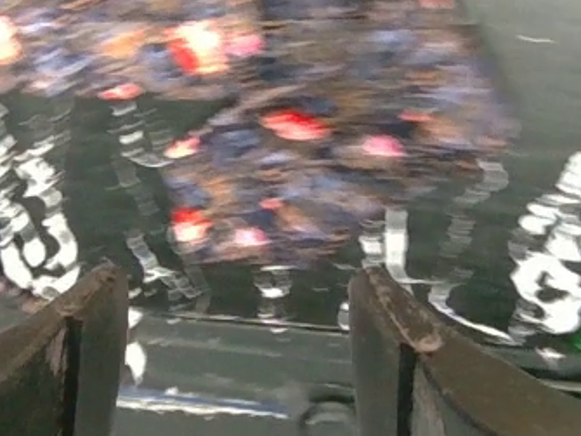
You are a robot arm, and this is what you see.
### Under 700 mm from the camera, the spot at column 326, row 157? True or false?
true

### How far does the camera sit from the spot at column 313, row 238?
325 mm

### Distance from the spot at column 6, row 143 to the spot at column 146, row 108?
73 mm

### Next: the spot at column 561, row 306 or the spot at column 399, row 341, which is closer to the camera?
the spot at column 399, row 341

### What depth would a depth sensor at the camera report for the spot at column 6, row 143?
325 mm

